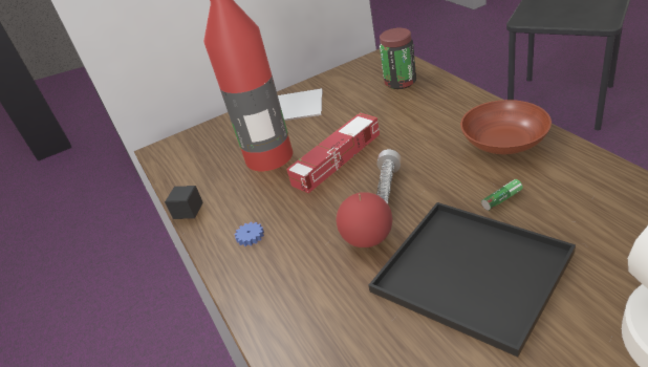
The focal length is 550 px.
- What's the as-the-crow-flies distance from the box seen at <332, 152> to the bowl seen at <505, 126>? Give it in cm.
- The direct distance between the box seen at <332, 152> and the bowl seen at <505, 126> works out to 30 centimetres.
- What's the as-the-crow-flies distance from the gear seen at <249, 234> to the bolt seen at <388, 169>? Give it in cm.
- The direct distance between the gear seen at <249, 234> and the bolt seen at <388, 169> works out to 24 centimetres.
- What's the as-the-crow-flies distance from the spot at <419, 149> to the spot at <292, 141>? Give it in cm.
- The direct distance between the spot at <419, 149> and the spot at <292, 141> works out to 24 centimetres.
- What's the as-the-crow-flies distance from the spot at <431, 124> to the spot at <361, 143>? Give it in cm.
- The direct distance between the spot at <431, 124> and the spot at <361, 143> works out to 14 centimetres.
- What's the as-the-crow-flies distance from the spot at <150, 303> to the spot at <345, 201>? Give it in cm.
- The direct distance between the spot at <150, 303> and the spot at <345, 201> works out to 151 centimetres.
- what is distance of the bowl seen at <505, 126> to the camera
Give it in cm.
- From the lens, the bowl seen at <505, 126> is about 93 centimetres away.
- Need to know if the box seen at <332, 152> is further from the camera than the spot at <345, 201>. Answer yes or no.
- yes
